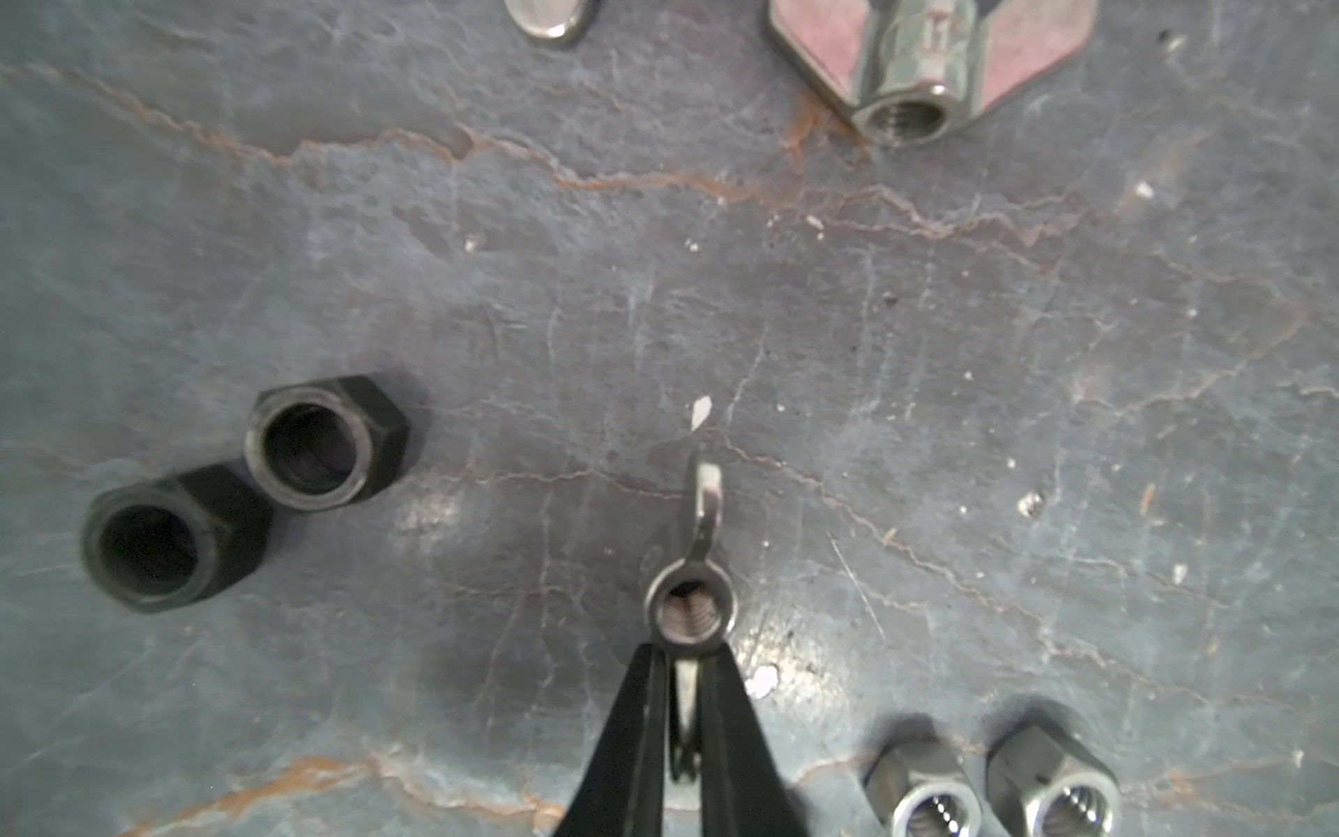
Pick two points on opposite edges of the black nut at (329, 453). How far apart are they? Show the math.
True size ≈ 2.0 cm
Edges: (314, 381), (340, 505)
Apparent size = √((340 - 314)² + (505 - 381)²) = 127 px
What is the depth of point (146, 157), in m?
0.08
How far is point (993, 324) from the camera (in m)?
0.10
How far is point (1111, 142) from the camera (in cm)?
10.0
